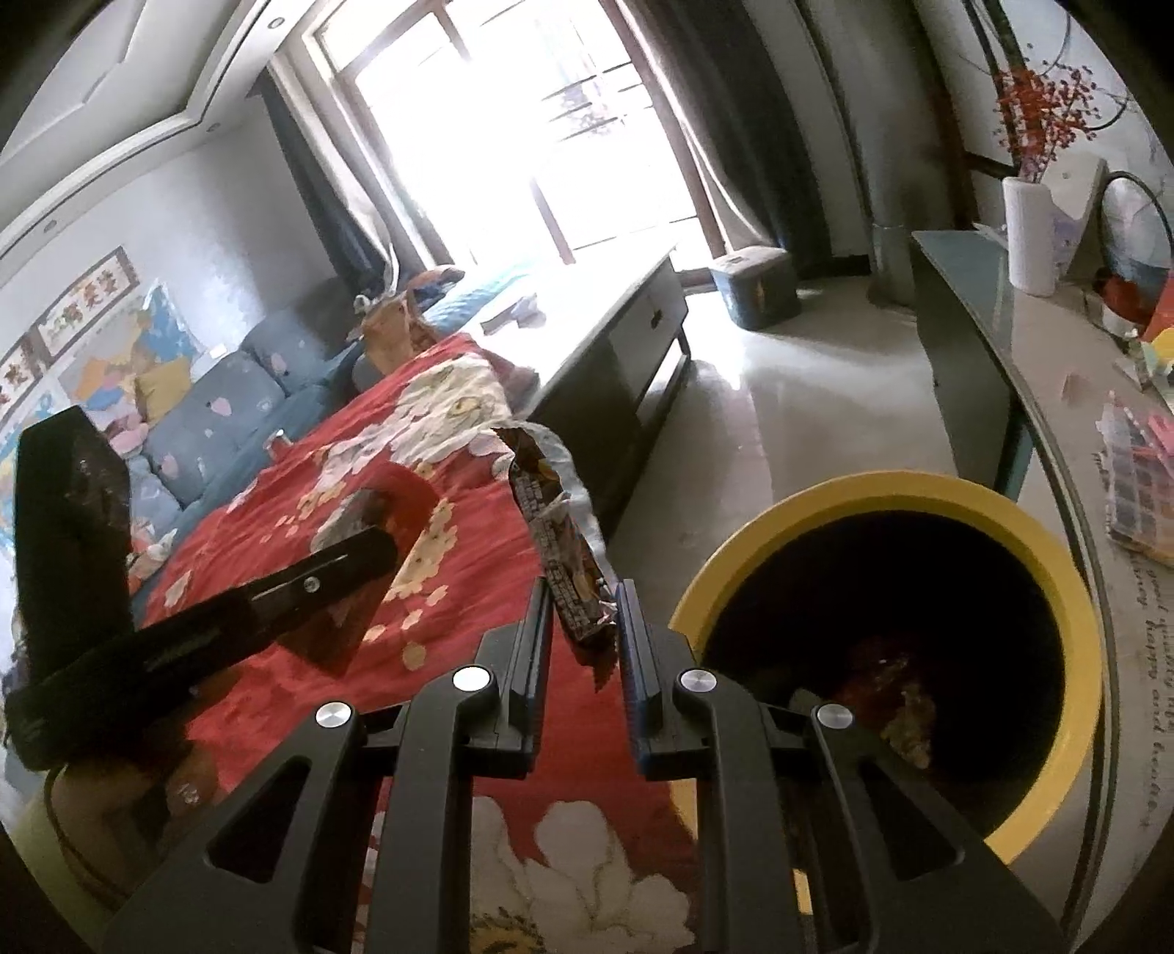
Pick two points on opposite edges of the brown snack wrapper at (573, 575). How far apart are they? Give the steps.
Actual size ≈ 6.9 cm
Opposite edges: (519, 428), (604, 656)
Size in the image = √((604 − 519)² + (656 − 428)²) = 243 px
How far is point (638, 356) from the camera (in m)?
1.15
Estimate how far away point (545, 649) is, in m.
0.09
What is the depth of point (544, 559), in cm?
11.8
